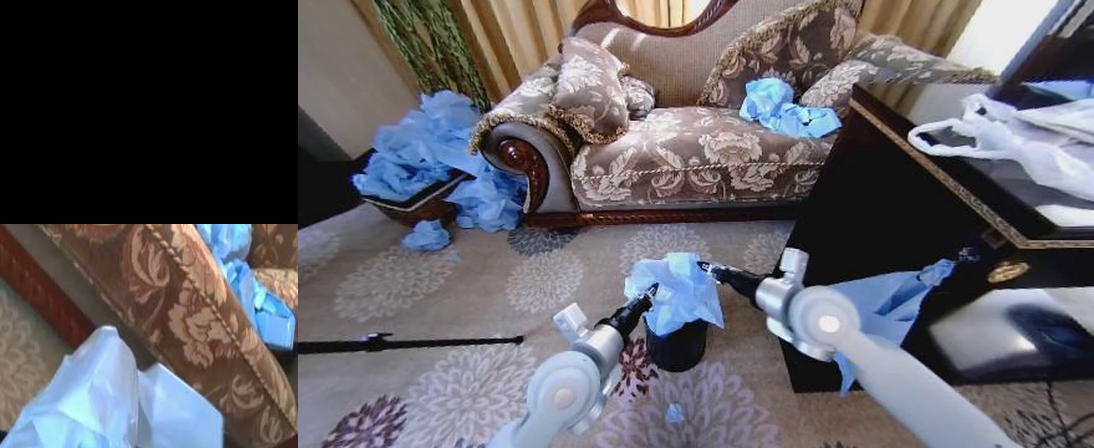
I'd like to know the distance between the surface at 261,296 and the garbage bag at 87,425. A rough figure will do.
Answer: 113 cm
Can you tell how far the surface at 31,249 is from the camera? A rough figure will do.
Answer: 80 cm
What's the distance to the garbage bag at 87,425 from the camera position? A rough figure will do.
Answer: 18 cm
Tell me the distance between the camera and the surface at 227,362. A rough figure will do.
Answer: 94 cm
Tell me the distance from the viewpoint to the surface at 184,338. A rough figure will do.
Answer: 87 cm
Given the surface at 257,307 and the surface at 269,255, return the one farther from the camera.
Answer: The surface at 269,255
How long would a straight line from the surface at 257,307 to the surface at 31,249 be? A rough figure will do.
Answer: 78 cm
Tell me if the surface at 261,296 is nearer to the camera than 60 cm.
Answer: No
